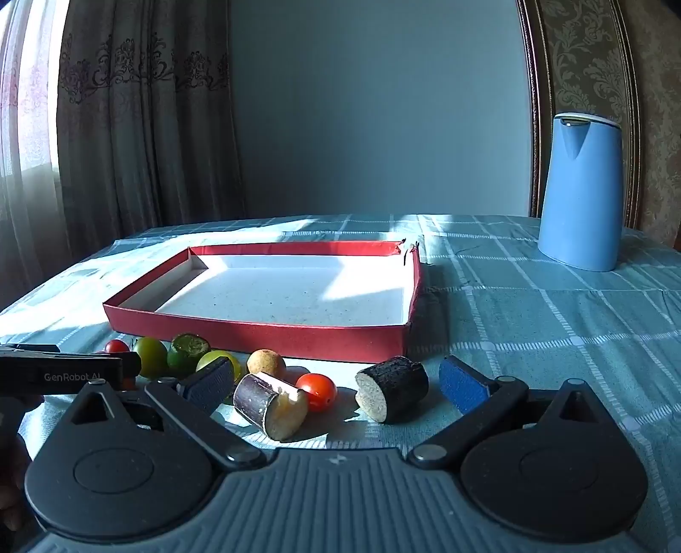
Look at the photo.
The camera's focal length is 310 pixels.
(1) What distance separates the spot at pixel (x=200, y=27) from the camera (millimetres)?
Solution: 953
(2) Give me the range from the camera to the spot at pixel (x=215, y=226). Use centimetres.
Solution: 71.2
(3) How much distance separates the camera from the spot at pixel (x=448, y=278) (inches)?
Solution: 14.2
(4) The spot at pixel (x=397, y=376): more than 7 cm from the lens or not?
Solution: yes
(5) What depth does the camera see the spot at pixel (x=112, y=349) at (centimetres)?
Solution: 22.9
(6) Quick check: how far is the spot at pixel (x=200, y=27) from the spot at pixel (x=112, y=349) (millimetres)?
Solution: 1432
